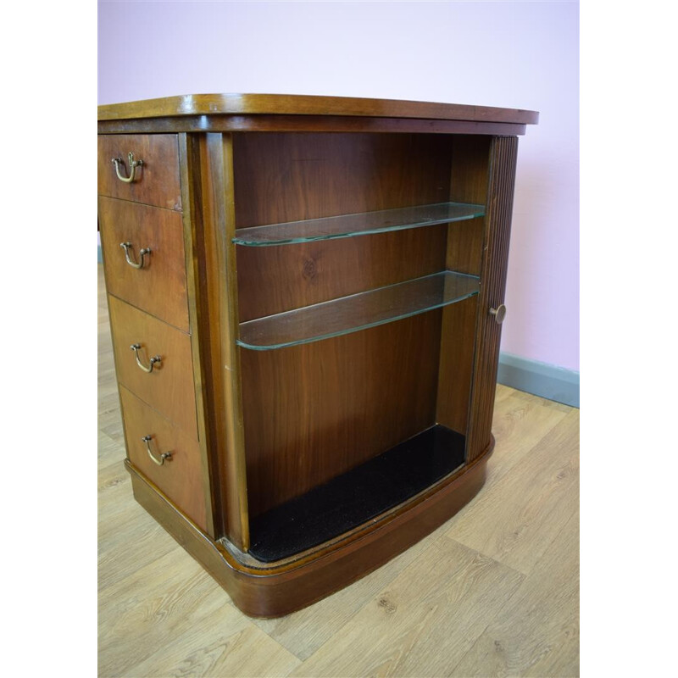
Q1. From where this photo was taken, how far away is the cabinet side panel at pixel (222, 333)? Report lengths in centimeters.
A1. 122.4 cm

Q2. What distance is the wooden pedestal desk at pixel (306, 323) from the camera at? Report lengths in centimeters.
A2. 131.2 cm

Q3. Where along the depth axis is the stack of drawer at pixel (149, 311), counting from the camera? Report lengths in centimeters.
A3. 132.4 cm

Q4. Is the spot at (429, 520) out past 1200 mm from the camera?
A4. yep

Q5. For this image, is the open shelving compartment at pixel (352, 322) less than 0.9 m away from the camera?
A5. nope

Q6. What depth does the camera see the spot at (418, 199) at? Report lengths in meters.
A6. 1.467 m

